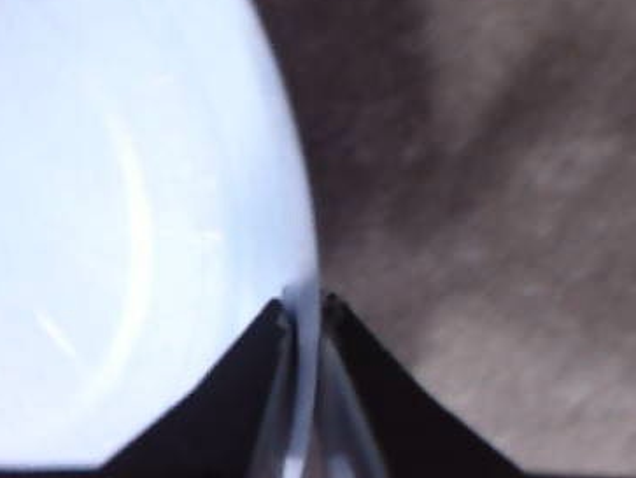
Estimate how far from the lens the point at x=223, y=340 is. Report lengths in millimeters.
About 146 millimeters
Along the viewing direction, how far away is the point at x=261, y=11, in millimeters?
About 132 millimeters
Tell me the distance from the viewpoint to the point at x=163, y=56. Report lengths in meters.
About 0.134 meters
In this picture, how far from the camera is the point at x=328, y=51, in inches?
About 5.1 inches
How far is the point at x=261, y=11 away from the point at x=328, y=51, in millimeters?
About 14 millimeters
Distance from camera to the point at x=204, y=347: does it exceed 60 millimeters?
Yep
